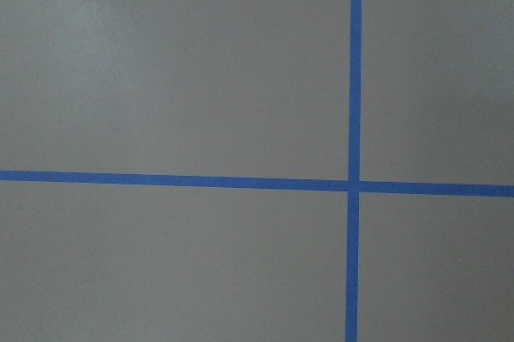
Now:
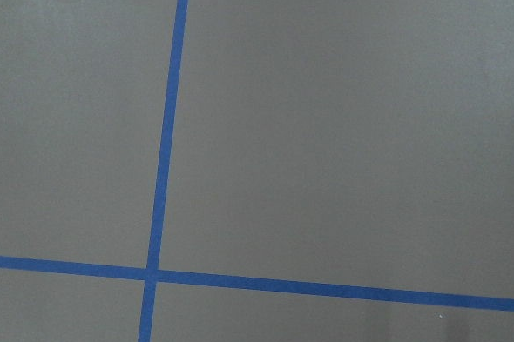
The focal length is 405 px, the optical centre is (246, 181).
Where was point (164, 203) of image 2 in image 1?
[357, 119]
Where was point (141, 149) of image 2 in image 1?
[330, 69]
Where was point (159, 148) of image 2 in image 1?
[348, 67]
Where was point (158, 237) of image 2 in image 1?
[354, 151]
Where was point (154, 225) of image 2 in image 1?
[350, 141]
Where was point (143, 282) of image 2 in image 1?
[344, 194]
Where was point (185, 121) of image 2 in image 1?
[371, 39]
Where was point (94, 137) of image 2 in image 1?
[283, 61]
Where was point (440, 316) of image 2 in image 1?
out of view
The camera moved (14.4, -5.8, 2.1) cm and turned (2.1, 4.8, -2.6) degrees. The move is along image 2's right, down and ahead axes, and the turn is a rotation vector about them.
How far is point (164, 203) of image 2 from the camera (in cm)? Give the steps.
In image 1: (357, 119)
Lens distortion: small
Without the rotation = (357, 119) rotated by (-2.1, -4.8, 2.6) degrees = (323, 139)
Parallax in x = 323 - 164 = 159 px
Pixels from centre = 323 - 246 = 77 px
Depth = (focal length · move right - pixels from centre · move ahead) / parallax = (405 · 14.4 - 77 · 2.1) / 159 = (5832 - 161.7) / 159 = 5670.3 / 159 = 35.7 cm
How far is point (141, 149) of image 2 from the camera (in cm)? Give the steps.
In image 1: (330, 69)
Lens distortion: small
Without the rotation = (330, 69) rotated by (-2.1, -4.8, 2.6) degrees = (299, 89)
Parallax in x = 299 - 141 = 158 px
Pixels from centre = 299 - 246 = 53 px
Depth = (focal length · move right - pixels from centre · move ahead) / parallax = (405 · 14.4 - 53 · 2.1) / 158 = (5832 - 111.3) / 158 = 5720.7 / 158 = 36.2 cm
